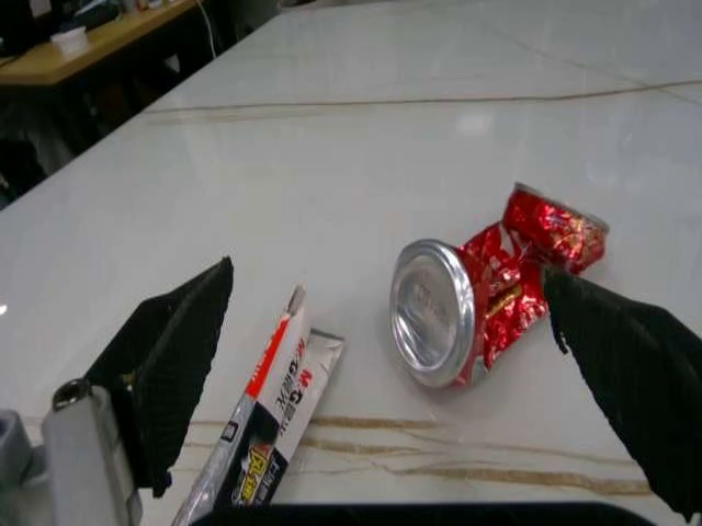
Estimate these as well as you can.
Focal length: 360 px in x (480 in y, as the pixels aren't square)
**What's the depth of the surface at (586, 413) in this frame?
1: 6.6 inches 2: 12.3 inches 3: 23.0 inches 4: 3.5 inches**
1

**What's the depth of the can near (483, 289) in this frame?
1: 6.5 inches 2: 12.4 inches 3: 23.6 inches**
1

**What's the depth of the surface at (85, 178) in this frame?
1: 17.8 inches 2: 27.4 inches**
1

**What's the depth of the surface at (615, 109) in this frame?
1: 12.4 inches 2: 22.5 inches**
1

**What's the depth of the surface at (343, 93) in this frame?
1: 11.9 inches 2: 40.0 inches 3: 17.8 inches 4: 26.7 inches**
3

**What's the depth of the surface at (668, 84) in this frame?
1: 12.7 inches 2: 33.4 inches 3: 20.6 inches**
1

